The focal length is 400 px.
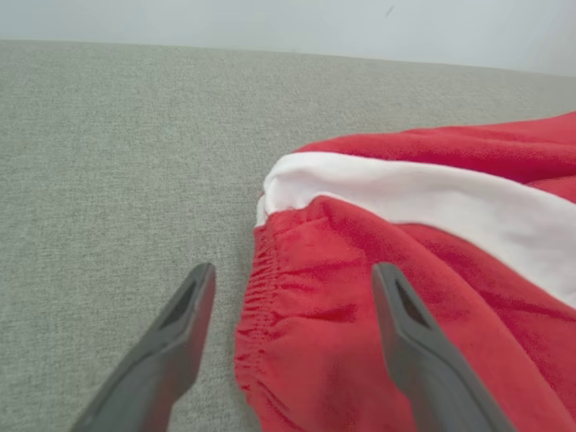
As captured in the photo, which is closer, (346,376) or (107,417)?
(107,417)

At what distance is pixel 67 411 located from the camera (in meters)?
0.122

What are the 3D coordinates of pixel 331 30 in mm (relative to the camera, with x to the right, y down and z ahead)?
(54, -230, 504)

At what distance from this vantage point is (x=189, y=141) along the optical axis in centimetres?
22.0

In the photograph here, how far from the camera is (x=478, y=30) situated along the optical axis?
1.804 ft

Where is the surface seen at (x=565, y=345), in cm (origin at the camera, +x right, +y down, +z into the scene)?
(9.2, 4.3, 12.7)

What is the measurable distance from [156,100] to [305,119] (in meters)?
0.092

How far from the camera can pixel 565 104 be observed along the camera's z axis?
0.363 m

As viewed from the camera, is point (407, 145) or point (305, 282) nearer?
point (305, 282)

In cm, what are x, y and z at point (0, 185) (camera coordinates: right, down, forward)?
(-13.0, -1.4, 17.8)

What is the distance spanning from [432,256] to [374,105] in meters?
0.193

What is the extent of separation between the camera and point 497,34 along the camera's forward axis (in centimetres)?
56.1

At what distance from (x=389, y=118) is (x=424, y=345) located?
0.730ft

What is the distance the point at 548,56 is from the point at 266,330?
693mm

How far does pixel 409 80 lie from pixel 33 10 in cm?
38.5

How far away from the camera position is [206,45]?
18.90 inches

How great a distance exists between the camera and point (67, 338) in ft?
0.448

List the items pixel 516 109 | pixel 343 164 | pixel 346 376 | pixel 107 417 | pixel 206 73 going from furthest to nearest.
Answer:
pixel 516 109 → pixel 206 73 → pixel 343 164 → pixel 346 376 → pixel 107 417

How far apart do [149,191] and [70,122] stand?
2.82 inches

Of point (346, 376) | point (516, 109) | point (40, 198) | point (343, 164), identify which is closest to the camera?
point (346, 376)

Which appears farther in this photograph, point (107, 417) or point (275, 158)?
point (275, 158)

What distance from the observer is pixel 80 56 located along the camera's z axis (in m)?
0.284

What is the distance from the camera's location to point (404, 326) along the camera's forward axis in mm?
80
